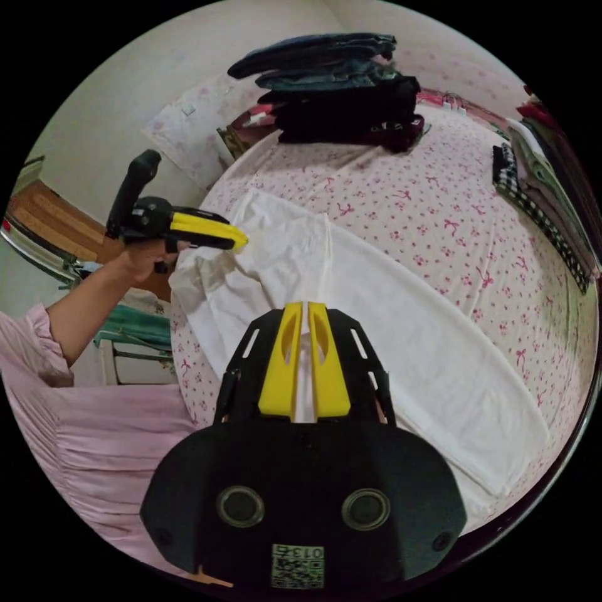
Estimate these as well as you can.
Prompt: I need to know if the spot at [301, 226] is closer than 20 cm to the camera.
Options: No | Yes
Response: No

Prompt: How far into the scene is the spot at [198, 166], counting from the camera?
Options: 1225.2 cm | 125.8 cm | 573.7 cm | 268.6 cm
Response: 125.8 cm

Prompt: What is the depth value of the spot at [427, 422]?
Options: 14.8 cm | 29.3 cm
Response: 14.8 cm

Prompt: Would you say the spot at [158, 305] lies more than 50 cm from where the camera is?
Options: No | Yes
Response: Yes

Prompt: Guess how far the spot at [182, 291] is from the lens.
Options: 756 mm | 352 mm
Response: 352 mm

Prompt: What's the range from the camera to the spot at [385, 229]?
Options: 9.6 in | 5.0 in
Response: 9.6 in

